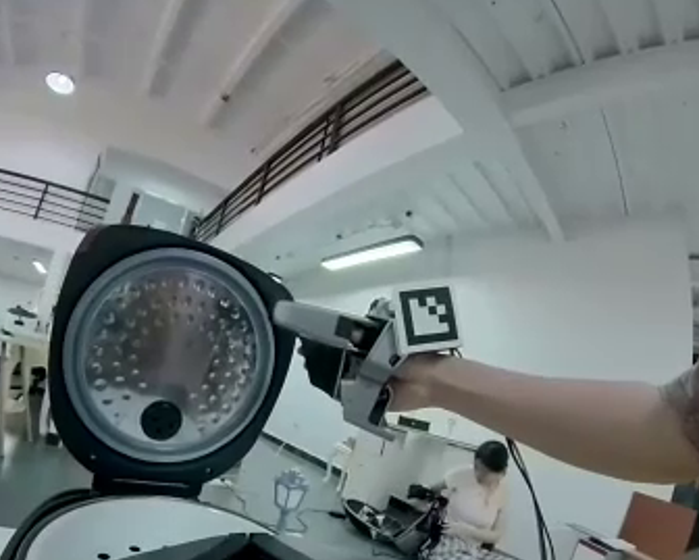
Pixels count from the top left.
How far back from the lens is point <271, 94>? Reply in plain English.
Depth: 6.27m.
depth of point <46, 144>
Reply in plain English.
Close to 4.52m.
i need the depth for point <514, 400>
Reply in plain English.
The depth is 0.30m.
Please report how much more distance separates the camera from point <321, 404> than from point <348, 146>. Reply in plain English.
Depth difference is 0.88m.
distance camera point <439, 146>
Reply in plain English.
It's roughly 2.05m from the lens.
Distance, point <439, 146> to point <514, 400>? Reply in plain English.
About 2.02m, straight-line.
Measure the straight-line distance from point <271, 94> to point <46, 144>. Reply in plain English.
Approximately 4.58m.
